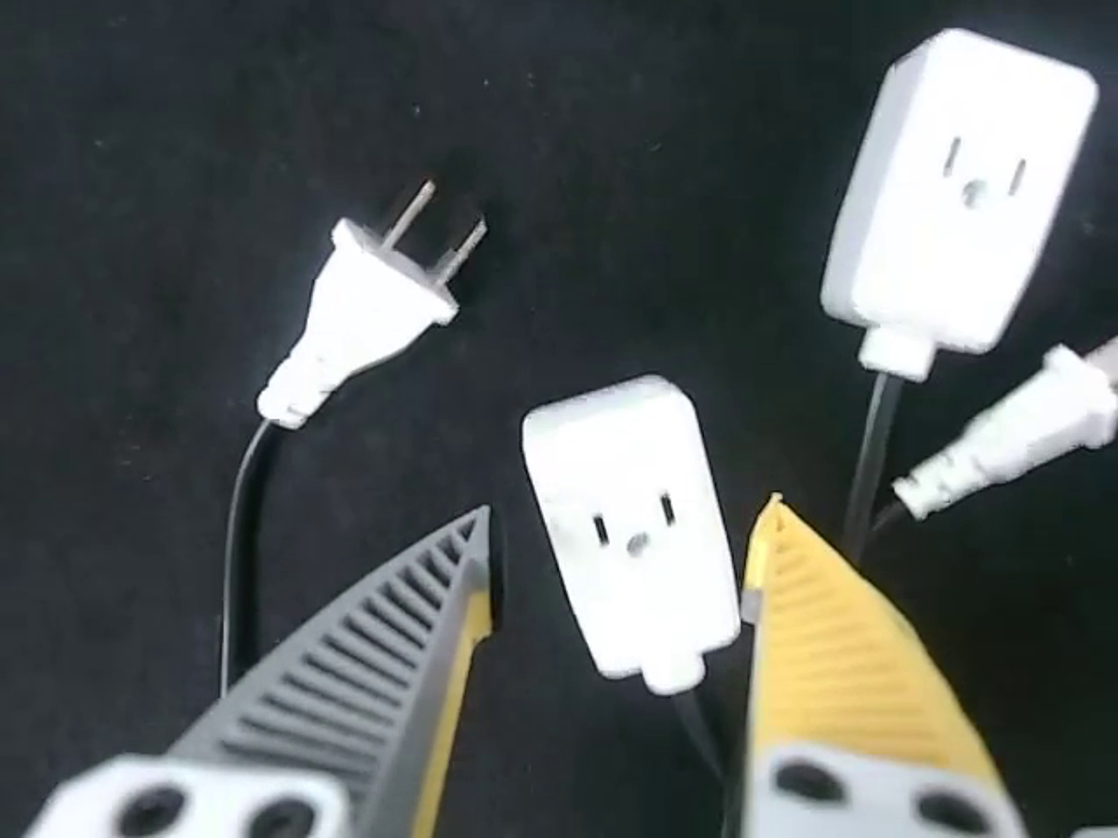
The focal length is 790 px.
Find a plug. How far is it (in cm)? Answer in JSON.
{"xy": [615, 454], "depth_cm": 13.3}
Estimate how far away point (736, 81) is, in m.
0.147
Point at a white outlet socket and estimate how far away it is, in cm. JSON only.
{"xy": [980, 121], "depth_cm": 13.0}
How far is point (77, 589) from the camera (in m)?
0.154
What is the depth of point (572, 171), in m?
0.148
